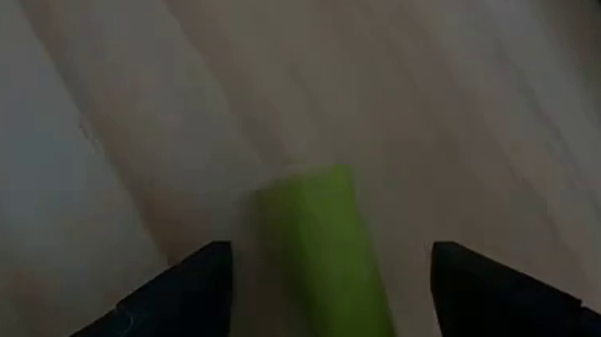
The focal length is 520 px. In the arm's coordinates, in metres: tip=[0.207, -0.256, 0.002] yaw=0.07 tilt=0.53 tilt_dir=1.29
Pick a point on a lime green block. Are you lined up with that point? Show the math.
Lime green block: pixel (332, 288)
Going straight down, the gripper lands at: (334, 260)
Gap right in the picture ≈ -0.001 m
Gap up in the picture ≈ -0.005 m
Picture right, in the arm's axes = (cos(yaw), sin(yaw)) = (cos(0.07), sin(0.07)) = (0.998, 0.070)
Picture up, in the arm's axes = (-sin(yaw), cos(yaw)) = (-0.070, 0.998)
Move = gap right × picture right + gap up × picture up = -0.001 × (0.998, 0.070) + (-0.005) × (-0.070, 0.998) = (-0.001, -0.005) m
Target = tip + move = (0.207, -0.256) + (-0.001, -0.005) = (0.206, -0.261) m
Distance to move = √((-0.001)² + (-0.005)²) = 0.005 m
Lined up (within 0.02 m)? 0.005 < 0.02, so yes
